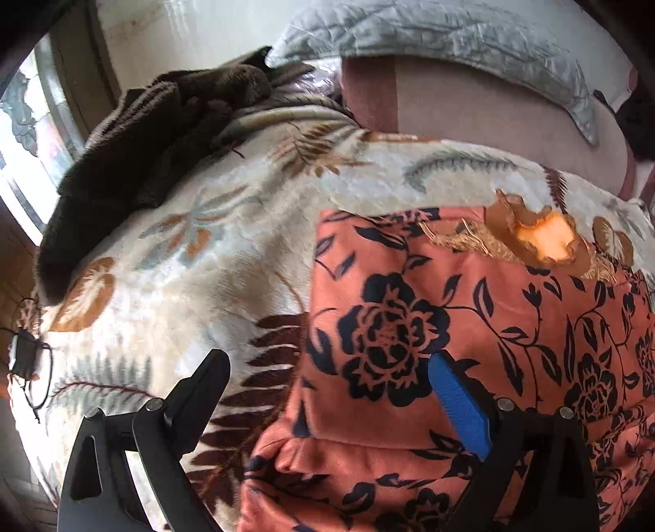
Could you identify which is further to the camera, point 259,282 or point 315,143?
point 315,143

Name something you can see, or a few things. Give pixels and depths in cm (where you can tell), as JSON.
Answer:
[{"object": "grey quilted pillow", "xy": [450, 41]}, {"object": "brown fuzzy throw", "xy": [143, 143], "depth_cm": 25.3}, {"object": "small garment", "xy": [450, 319], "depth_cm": 14.0}, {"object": "ruffled amber collar", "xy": [545, 242]}]

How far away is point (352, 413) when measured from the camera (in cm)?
11.4

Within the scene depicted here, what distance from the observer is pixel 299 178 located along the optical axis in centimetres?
27.1

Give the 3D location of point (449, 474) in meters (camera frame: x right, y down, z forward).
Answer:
(0.062, 0.098, 0.088)

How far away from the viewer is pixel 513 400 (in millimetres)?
105

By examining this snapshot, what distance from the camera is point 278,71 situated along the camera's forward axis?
1.313 ft

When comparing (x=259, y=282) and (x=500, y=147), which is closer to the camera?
(x=259, y=282)

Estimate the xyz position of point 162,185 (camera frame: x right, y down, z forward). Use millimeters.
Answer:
(-236, -138, 286)

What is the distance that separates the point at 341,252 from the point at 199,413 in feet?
0.411

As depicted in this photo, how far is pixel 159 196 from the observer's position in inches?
11.25

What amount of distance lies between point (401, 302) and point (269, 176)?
211 mm

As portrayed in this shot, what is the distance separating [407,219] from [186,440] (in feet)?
0.715

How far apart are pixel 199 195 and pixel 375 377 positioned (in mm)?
288

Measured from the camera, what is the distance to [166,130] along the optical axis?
274 mm

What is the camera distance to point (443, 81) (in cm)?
28.4

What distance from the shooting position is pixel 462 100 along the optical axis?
0.978ft

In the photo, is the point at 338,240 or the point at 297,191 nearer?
the point at 338,240
